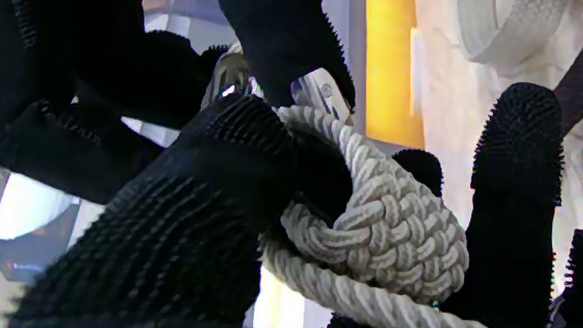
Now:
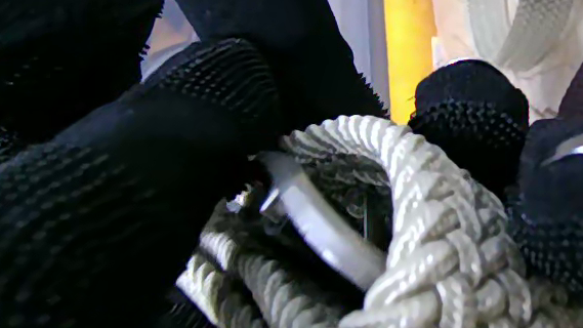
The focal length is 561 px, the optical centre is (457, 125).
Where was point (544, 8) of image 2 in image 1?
[536, 9]
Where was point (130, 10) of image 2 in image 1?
moved
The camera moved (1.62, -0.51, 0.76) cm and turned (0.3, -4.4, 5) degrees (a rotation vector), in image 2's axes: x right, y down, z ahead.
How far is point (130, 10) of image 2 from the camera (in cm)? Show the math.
Same point in image 1: it moved, so can't triangulate
Estimated depth ≈ 10.1 cm
